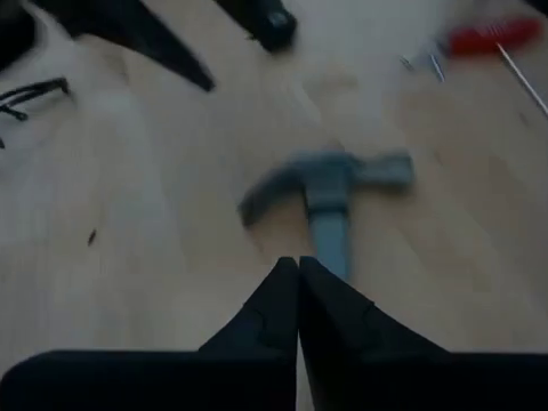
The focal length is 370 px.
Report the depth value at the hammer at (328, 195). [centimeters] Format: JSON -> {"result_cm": 22.3}
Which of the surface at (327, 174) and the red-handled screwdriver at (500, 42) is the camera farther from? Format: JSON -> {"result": "red-handled screwdriver at (500, 42)"}
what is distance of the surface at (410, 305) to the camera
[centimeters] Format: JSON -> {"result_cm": 20.6}
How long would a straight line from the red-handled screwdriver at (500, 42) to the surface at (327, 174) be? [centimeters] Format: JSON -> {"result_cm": 19.9}
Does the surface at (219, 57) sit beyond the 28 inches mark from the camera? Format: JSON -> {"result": false}
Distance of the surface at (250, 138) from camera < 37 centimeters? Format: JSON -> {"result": true}
